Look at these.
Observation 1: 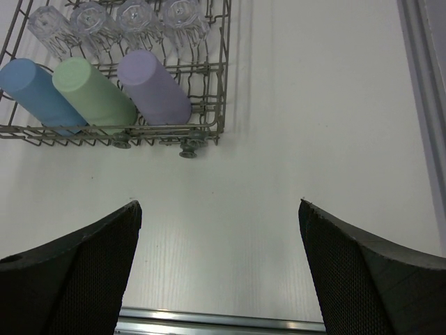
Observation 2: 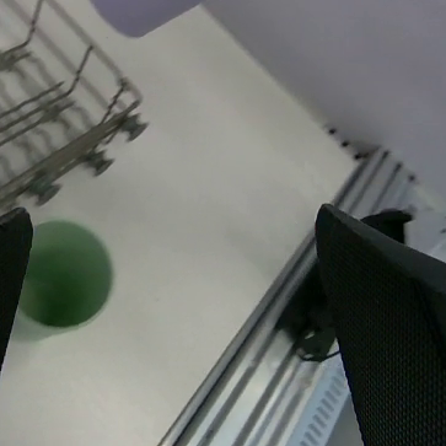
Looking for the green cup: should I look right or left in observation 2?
left
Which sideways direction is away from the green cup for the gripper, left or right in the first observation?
right
